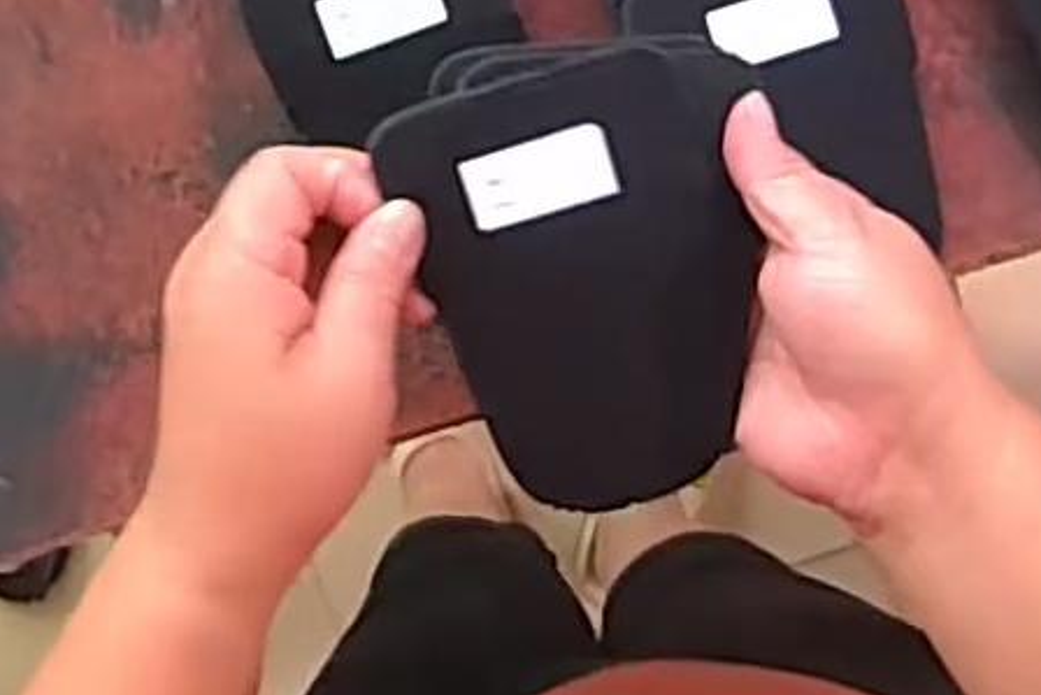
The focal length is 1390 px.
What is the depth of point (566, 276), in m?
0.393
